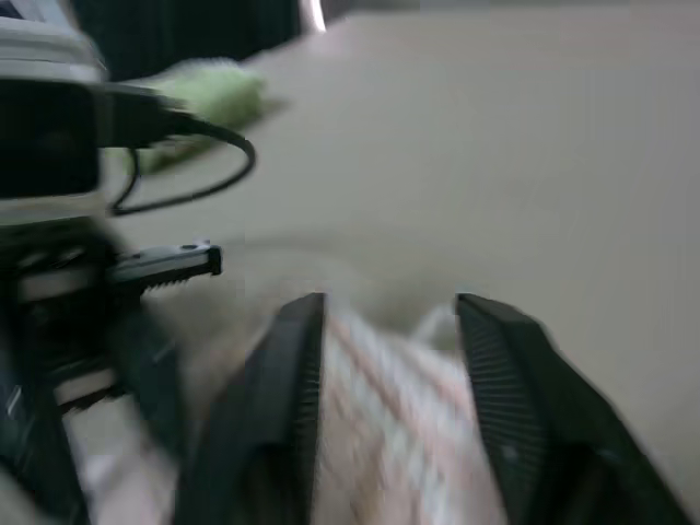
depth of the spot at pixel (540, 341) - 7.5 centimetres.
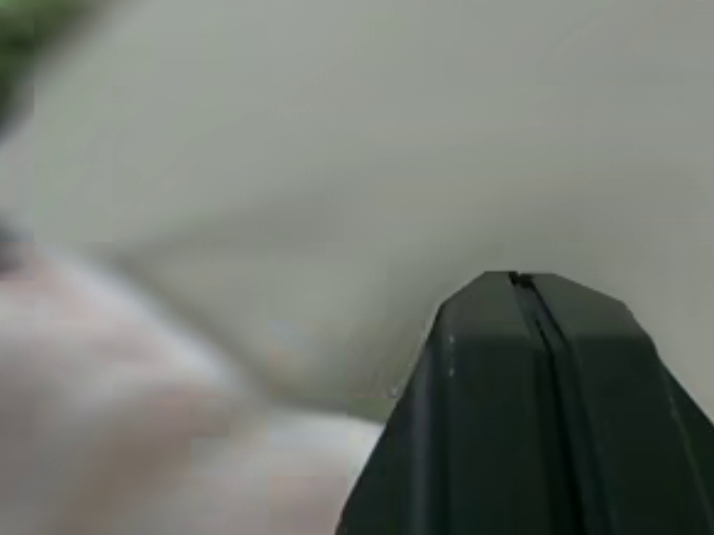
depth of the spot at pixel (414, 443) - 7.0 centimetres.
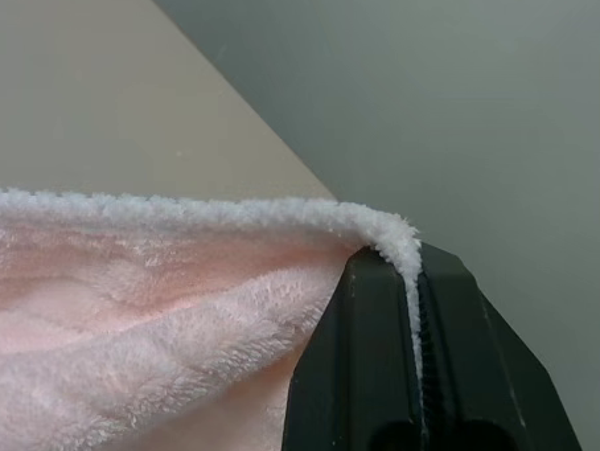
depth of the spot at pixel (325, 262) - 8.8 centimetres.
